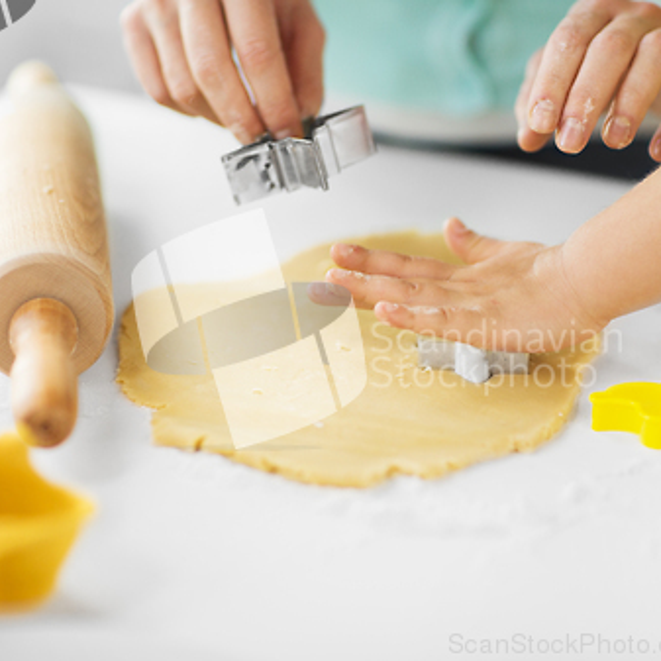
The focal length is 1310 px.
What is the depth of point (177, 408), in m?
0.651
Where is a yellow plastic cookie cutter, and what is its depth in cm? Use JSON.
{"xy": [644, 412], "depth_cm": 63.8}
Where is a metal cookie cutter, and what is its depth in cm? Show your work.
Location: (301, 155)
Endpoints: (230, 183), (369, 130)
Apparent size = √((369 - 230)² + (183 - 130)²) = 149 px
True size ≈ 8.5 cm
Depth = focal length · true size / apparent size = 1310 · 8.5 / 149 = 74.7 cm
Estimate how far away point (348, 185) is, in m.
0.907
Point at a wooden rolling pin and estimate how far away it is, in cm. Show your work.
Location: (40, 255)
Endpoints: (36, 63), (44, 444)
Apparent size = √((44 - 36)² + (444 - 63)²) = 381 px
True size ≈ 18.9 cm
Depth = focal length · true size / apparent size = 1310 · 18.9 / 381 = 65.0 cm
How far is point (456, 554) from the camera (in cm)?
56.5
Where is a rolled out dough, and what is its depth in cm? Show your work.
Location: (385, 405)
Endpoints: (134, 401), (577, 397)
Apparent size = √((577 - 134)² + (401 - 397)²) = 443 px
True size ≈ 21.9 cm
Depth = focal length · true size / apparent size = 1310 · 21.9 / 443 = 64.8 cm
